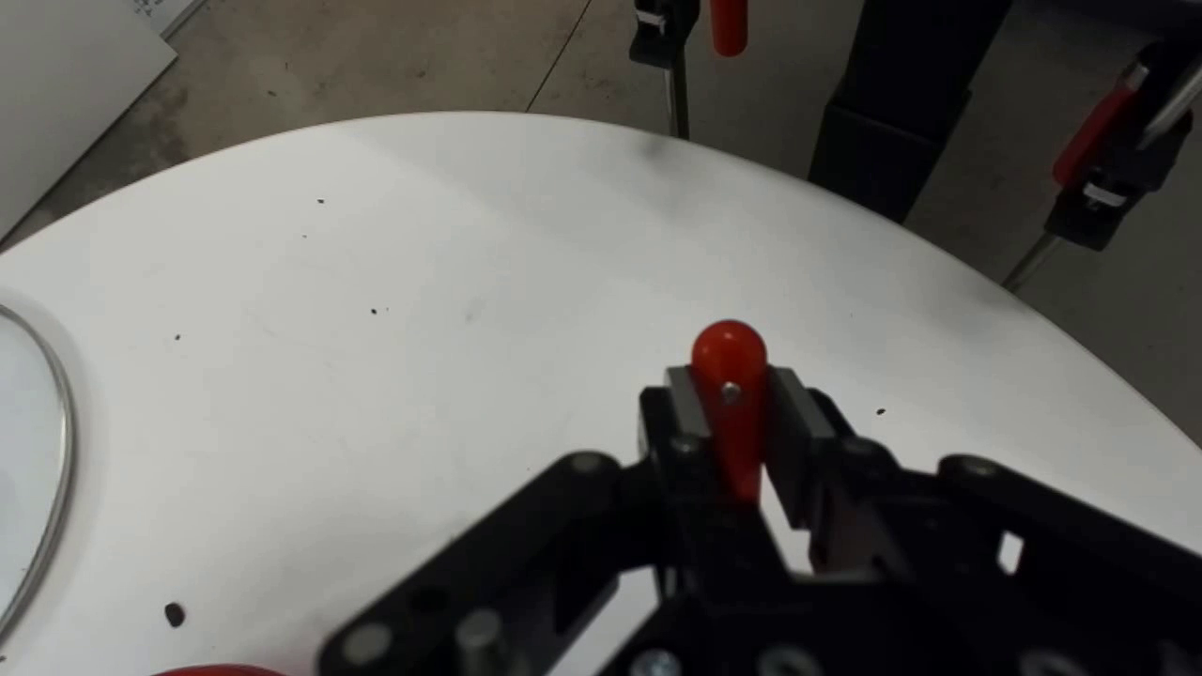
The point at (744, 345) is 6.6 inches above the tabletop.
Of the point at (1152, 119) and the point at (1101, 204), the point at (1152, 119) is higher.
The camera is 12.7 inches above the tabletop.
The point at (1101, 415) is 0.0 inches above the tabletop.
